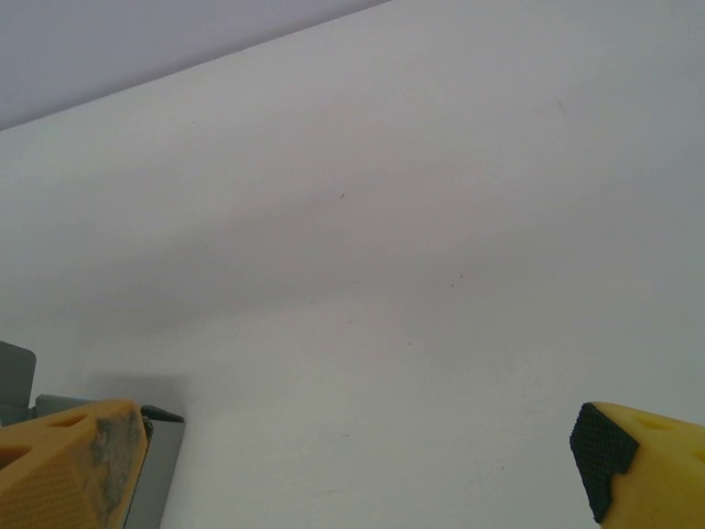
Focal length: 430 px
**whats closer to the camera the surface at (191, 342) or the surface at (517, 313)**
surface at (517, 313)

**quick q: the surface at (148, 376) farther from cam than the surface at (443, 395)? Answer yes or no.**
Yes

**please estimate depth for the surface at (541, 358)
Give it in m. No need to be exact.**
0.28

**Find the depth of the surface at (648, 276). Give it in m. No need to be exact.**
0.29

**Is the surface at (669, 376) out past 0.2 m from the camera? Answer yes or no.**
Yes

